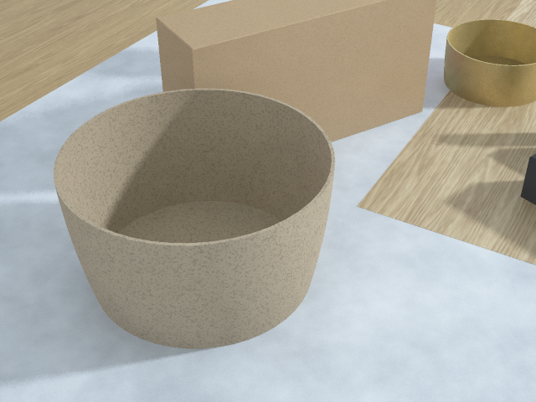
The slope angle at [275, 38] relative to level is 90 degrees.
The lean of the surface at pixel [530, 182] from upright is 0 degrees.
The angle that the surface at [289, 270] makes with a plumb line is 7 degrees.
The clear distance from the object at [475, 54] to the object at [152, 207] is 26.1cm.
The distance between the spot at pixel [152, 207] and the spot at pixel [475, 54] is 42.2cm.
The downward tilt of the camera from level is 37 degrees.
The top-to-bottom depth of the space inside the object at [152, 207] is 9.9cm.
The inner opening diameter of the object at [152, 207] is 18.5cm.
